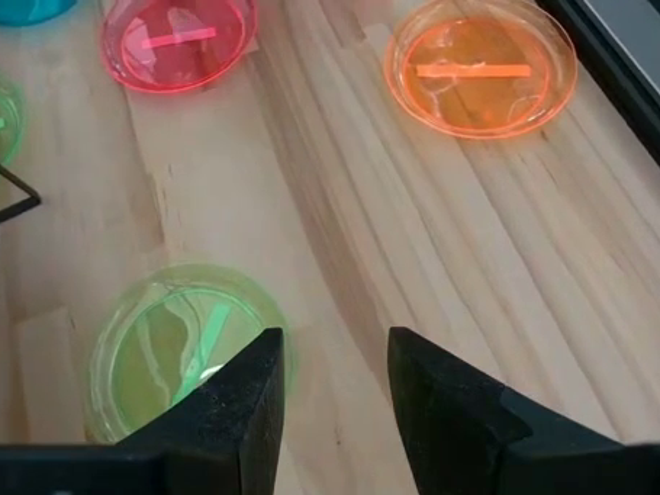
Does the small orange plate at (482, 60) lie on the left-hand or right-hand side of the gripper? Answer in a sentence. Answer: For the small orange plate, it's right.
What advance is still needed to bring the fingertips level with the small orange plate? [centimetres] Tell me briefly. Answer: Looks like 36 cm.
